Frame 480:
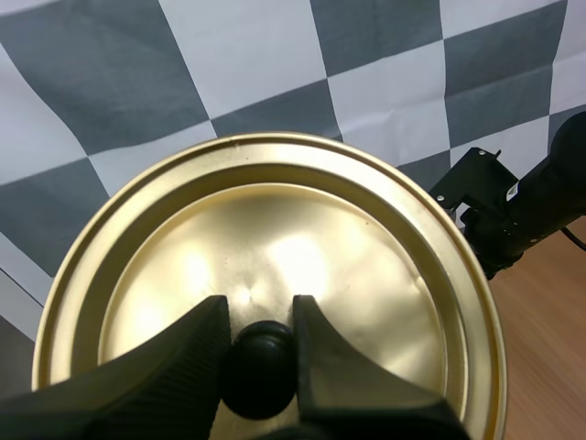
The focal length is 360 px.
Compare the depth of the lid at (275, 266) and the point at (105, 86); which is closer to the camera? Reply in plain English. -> That's the lid at (275, 266).
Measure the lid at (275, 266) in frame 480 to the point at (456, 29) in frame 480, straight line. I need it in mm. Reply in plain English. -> Best guess: 448 mm.
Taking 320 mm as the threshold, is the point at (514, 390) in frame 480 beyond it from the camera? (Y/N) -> Y.
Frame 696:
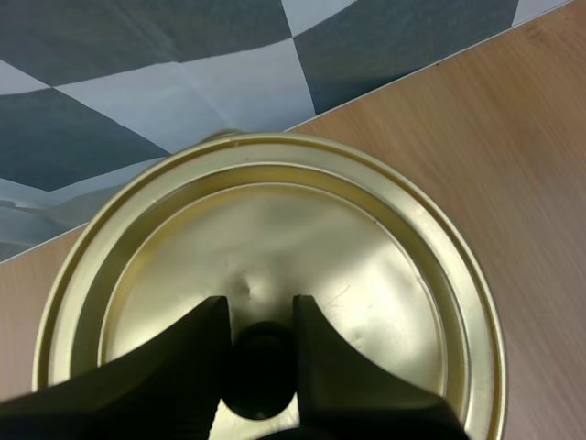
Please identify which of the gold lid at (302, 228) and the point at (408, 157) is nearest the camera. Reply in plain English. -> The gold lid at (302, 228) is nearer the lens.
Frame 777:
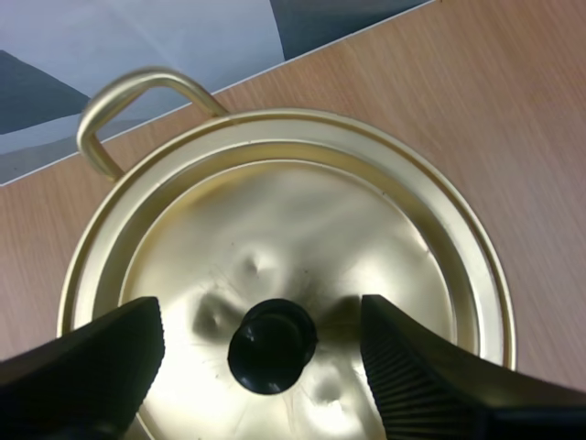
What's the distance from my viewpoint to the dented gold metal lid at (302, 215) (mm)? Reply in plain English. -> Maybe 149 mm.
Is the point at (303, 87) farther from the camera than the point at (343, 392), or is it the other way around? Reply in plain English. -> The point at (303, 87) is the farther one.
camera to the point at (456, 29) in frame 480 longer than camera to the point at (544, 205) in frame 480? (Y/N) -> Y.
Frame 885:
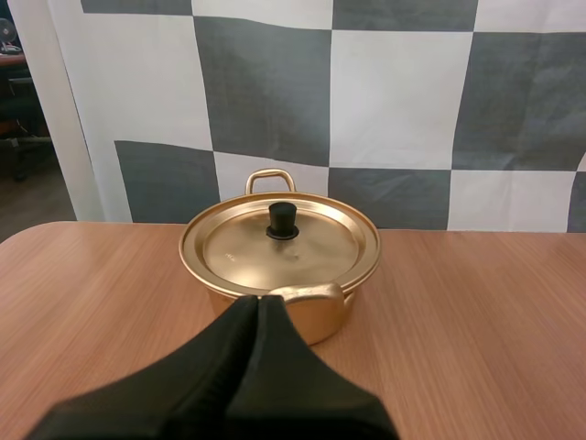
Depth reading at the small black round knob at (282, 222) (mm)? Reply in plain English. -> The small black round knob at (282, 222) sits about 309 mm away.
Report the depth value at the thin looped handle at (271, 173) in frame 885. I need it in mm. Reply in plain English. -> About 400 mm from the camera.
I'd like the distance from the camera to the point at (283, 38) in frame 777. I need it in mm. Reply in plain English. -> I'd estimate 207 mm.
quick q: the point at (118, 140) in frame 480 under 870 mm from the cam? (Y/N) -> Y.
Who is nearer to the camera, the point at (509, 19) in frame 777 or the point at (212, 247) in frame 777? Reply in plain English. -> The point at (212, 247) in frame 777.
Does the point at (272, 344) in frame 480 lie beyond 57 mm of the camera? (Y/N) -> Y.
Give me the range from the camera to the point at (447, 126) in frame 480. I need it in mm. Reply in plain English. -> The camera is 522 mm from the point at (447, 126) in frame 480.
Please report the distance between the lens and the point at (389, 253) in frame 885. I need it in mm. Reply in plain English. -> Approximately 415 mm.
